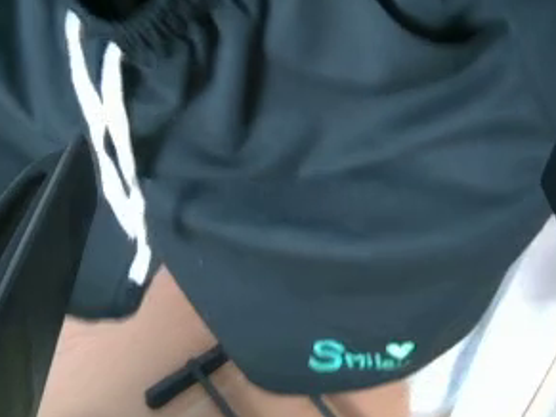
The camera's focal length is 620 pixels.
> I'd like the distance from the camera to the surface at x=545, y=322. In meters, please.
Roughly 0.893 m from the viewpoint.
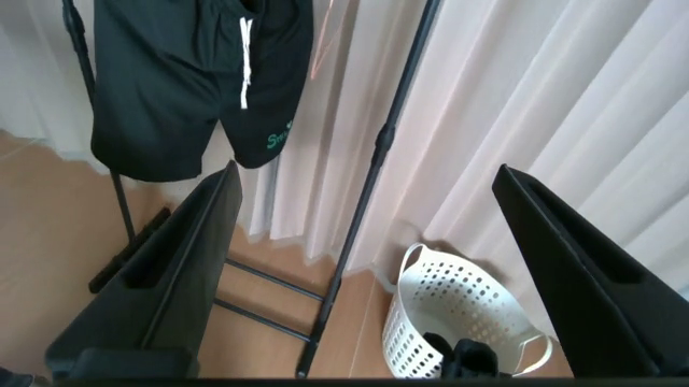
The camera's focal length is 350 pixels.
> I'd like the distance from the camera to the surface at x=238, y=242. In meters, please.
Roughly 1.412 m from the viewpoint.
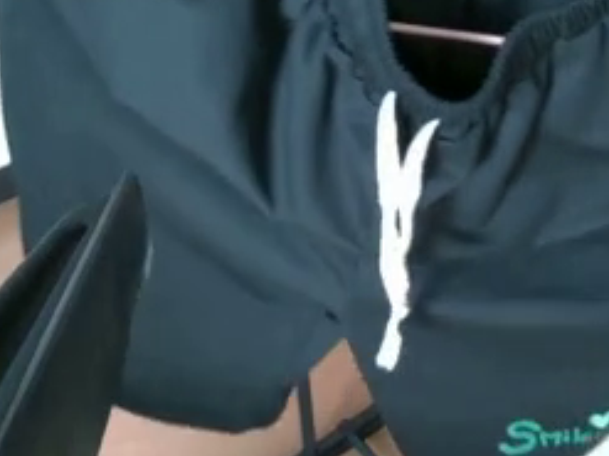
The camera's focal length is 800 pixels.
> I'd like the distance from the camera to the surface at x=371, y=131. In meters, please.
Roughly 0.437 m from the viewpoint.
